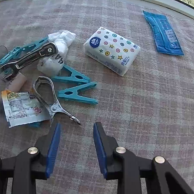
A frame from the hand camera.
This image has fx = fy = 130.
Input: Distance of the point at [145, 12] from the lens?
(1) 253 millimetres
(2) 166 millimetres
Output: 1
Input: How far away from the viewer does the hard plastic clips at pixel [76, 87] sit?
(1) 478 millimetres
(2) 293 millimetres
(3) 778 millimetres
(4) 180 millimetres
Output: 4
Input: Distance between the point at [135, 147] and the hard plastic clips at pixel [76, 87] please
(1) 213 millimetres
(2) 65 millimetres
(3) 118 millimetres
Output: 3
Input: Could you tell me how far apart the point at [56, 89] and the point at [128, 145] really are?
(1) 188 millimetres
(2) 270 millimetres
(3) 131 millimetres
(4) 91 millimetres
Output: 3
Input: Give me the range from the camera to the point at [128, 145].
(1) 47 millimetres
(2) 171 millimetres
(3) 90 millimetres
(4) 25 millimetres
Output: 2
